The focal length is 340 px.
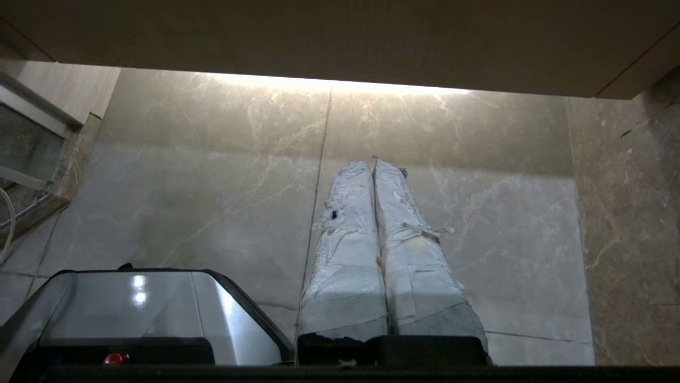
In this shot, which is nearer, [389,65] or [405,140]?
[389,65]

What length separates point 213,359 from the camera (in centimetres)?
45.2

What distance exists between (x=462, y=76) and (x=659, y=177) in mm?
344

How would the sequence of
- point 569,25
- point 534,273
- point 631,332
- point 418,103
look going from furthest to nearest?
point 418,103 → point 534,273 → point 631,332 → point 569,25

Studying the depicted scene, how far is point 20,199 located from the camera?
0.77 meters

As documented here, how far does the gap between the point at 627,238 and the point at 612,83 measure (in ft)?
0.86

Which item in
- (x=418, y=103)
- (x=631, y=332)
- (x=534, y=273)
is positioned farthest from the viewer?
(x=418, y=103)

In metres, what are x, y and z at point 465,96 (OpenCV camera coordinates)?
(0.303, -0.236, 0.835)

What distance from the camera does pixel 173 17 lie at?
1.688 ft

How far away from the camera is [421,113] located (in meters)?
0.83

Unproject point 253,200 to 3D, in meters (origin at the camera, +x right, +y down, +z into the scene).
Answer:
(-0.199, 0.016, 0.777)

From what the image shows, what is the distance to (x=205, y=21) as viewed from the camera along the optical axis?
1.694 ft

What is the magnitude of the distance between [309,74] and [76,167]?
2.029 ft

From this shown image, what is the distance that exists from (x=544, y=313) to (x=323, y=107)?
0.66 m

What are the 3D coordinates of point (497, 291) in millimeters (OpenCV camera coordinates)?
(314, 196, 687)

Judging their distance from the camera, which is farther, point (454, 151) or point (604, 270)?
point (454, 151)

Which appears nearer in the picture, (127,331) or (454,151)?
(127,331)

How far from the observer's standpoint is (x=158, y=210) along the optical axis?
780 mm

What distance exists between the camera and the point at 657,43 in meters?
0.47

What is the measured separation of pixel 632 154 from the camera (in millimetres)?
590

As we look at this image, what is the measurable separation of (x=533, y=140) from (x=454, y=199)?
0.793ft

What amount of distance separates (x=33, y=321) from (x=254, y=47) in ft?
1.68

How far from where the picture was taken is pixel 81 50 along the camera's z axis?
2.018 feet
